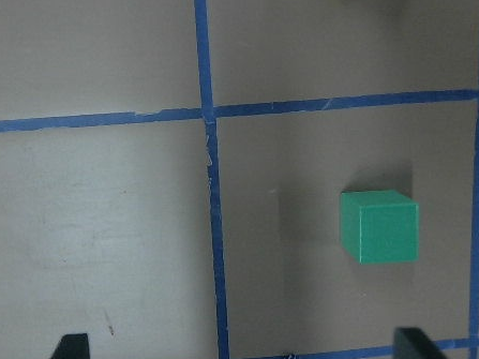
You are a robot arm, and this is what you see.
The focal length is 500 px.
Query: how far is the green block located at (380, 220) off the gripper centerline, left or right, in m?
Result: 0.134 m right.
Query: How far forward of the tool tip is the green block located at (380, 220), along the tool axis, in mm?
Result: 240 mm.
